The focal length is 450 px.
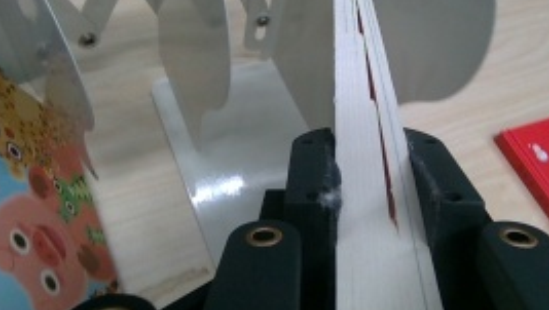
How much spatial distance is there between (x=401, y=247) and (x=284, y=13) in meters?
0.224

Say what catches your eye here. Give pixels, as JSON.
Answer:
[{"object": "white expanding book rack", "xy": [229, 23]}]

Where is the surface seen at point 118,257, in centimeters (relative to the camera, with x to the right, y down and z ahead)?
(-7.6, 5.1, 23.1)

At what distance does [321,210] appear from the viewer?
0.077 meters

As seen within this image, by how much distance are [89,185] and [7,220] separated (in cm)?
8.0

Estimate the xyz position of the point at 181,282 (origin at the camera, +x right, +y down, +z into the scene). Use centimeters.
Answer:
(-4.5, 6.3, 22.9)

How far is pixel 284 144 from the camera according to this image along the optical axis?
282mm

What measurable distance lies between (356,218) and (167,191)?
0.187 meters

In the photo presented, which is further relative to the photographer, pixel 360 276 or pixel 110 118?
pixel 110 118

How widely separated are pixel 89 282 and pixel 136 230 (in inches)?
1.82

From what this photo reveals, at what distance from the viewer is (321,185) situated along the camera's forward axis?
0.082 metres

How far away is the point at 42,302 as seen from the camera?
161 mm

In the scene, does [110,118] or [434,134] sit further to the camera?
[434,134]

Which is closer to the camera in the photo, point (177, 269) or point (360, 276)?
point (360, 276)

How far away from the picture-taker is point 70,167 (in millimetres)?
234

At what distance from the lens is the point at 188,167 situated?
263 mm

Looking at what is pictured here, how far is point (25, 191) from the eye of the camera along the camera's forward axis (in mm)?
185

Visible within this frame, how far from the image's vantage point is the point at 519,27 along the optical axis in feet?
1.310
